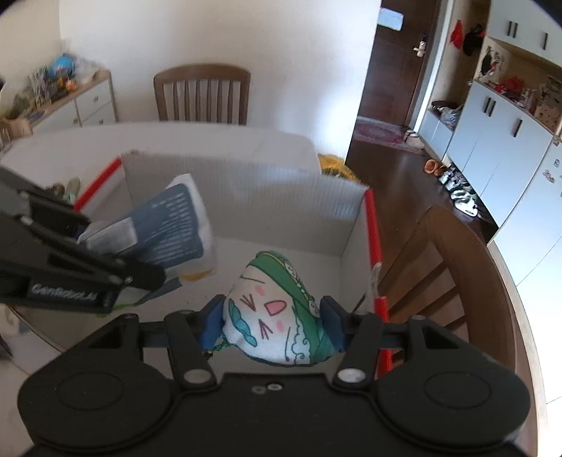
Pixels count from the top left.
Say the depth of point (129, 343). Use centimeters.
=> Around 6.7 centimeters
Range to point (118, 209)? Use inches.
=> Around 10.5 inches
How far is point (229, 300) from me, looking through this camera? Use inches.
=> Around 5.1 inches
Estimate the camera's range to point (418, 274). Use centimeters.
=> Around 122.3 centimeters
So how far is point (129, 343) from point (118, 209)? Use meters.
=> Around 0.253 meters
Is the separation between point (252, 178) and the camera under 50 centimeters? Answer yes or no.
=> Yes
